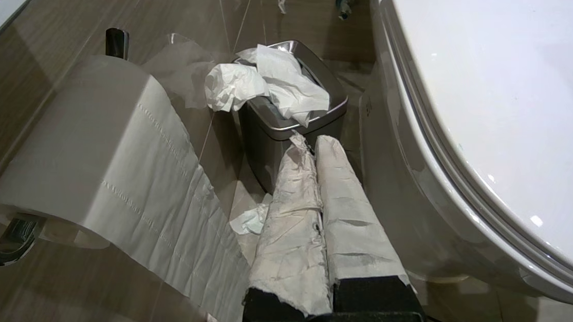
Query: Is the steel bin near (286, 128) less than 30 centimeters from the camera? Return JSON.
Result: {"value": false}
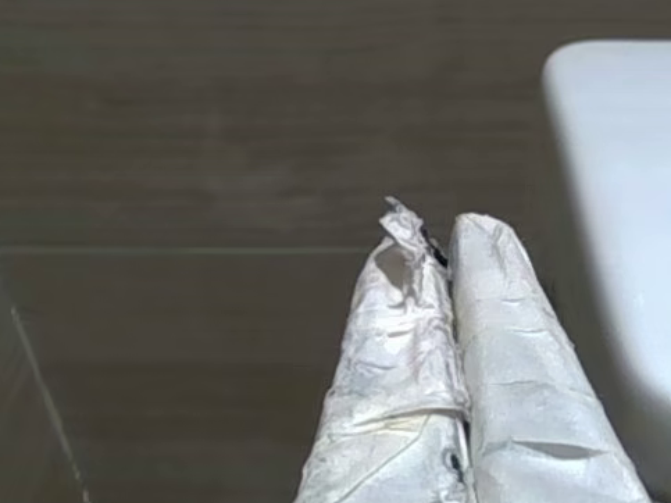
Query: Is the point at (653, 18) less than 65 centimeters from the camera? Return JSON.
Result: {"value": true}
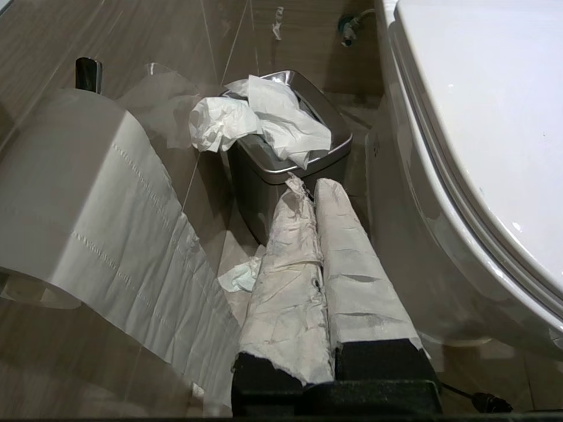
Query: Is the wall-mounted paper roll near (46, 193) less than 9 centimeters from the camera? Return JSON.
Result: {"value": false}
